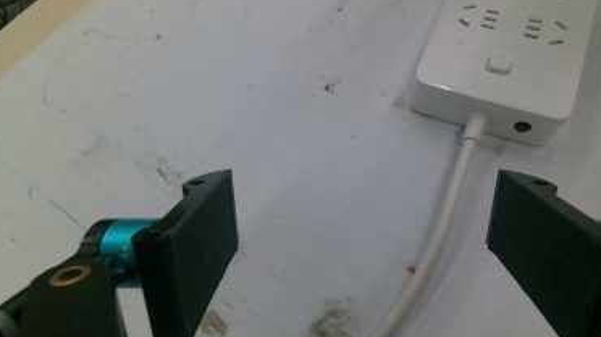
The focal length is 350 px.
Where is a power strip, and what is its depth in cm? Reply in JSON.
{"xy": [501, 65], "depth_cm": 19.8}
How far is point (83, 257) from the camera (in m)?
0.076
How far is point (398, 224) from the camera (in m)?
0.199
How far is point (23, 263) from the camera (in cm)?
21.5
